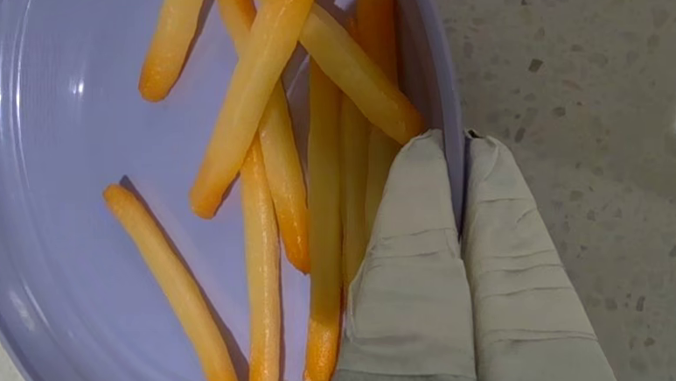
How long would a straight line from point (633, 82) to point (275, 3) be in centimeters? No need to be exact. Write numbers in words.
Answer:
Nine centimetres.
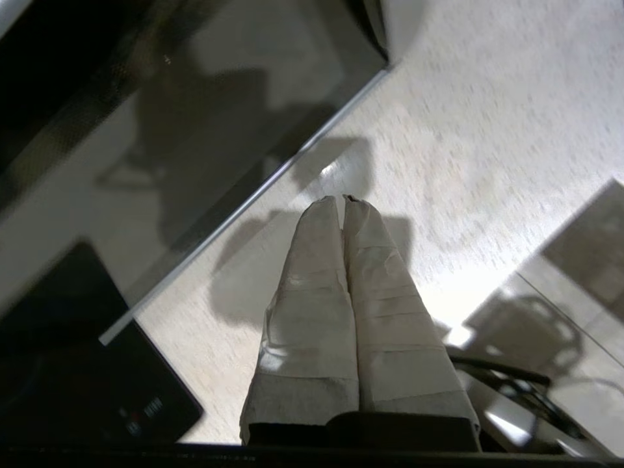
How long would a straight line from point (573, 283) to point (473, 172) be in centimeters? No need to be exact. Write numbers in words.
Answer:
Eleven centimetres.
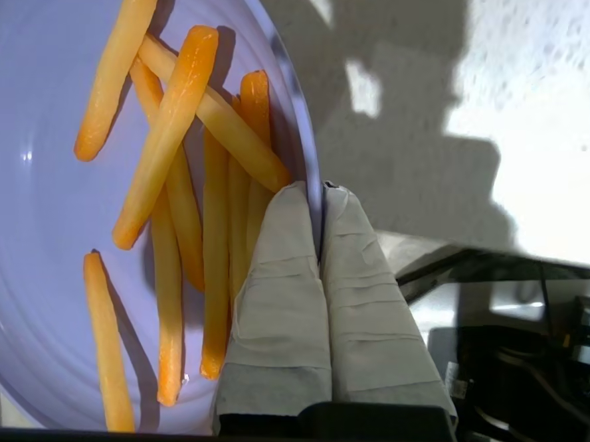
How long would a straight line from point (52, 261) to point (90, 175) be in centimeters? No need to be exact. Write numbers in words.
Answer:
Five centimetres.
